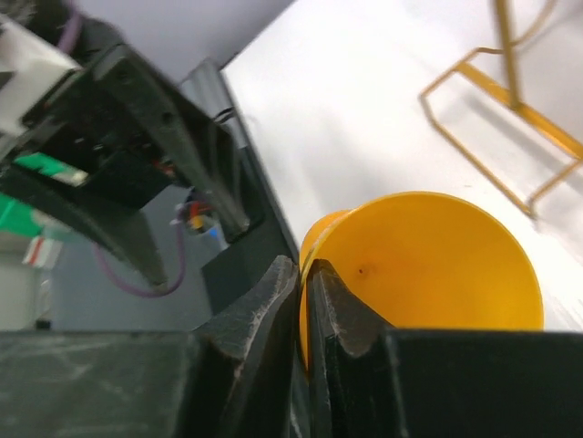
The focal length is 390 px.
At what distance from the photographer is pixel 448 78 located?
434 millimetres

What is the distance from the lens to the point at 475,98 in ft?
1.338

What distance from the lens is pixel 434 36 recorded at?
46.4cm

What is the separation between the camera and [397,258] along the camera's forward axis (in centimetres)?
17.1

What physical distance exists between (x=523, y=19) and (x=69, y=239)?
2.780 feet

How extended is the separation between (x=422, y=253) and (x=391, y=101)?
349 millimetres

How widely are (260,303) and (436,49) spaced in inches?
18.06

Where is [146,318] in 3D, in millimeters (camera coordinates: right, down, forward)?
(-217, 149, 597)

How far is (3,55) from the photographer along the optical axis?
207 mm

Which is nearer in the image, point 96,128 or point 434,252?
point 434,252

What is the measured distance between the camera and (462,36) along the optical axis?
44.1 centimetres

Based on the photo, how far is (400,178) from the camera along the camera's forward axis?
1.406 ft

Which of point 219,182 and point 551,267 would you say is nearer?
point 219,182

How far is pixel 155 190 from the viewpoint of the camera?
0.301 meters

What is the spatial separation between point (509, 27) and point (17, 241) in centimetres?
286.2

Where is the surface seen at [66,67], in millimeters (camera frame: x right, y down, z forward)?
(-126, -84, 223)

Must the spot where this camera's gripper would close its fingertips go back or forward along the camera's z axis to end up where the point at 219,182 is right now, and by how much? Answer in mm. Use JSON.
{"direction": "forward", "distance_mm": 111}

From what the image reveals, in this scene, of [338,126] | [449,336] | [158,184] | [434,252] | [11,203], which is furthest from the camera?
[11,203]

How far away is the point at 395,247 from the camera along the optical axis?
0.551 ft

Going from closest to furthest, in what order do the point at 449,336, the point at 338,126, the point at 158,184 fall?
1. the point at 449,336
2. the point at 158,184
3. the point at 338,126

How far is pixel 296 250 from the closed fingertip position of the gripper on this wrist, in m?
0.329

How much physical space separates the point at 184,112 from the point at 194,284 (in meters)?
0.353

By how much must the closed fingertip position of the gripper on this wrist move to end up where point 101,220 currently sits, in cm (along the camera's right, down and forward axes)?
(-12.8, -1.7, 11.3)

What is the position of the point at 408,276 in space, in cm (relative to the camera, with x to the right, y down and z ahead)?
(5.2, 2.5, 17.2)

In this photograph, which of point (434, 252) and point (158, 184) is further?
point (158, 184)

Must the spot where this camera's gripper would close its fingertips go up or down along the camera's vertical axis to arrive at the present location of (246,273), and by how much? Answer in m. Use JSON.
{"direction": "down", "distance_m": 0.052}

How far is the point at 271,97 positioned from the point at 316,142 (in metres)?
0.136
